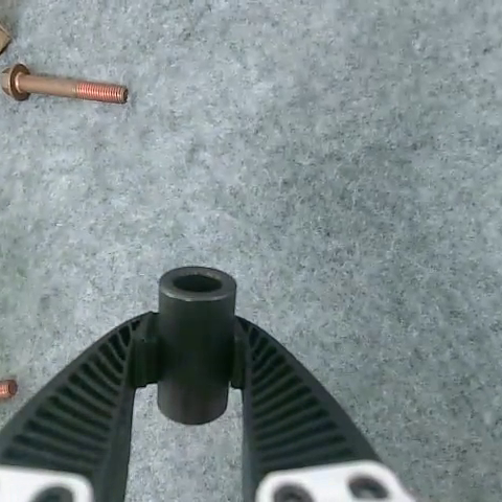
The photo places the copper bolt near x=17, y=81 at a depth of twenty-seven centimetres.
